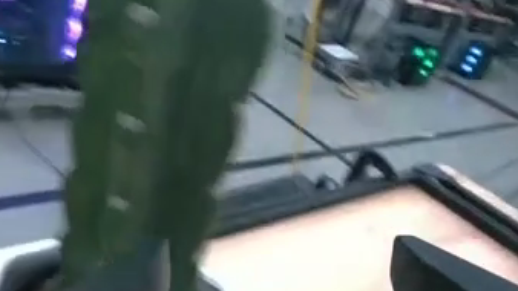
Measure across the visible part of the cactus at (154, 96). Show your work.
Actual size ≈ 5.0 cm
Edge pixels: (84, 88), (240, 107)
Apparent size = √((240 − 84)² + (107 − 88)²) = 157 px
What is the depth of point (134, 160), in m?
0.154
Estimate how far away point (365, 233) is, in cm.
65.3
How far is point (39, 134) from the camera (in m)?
2.252
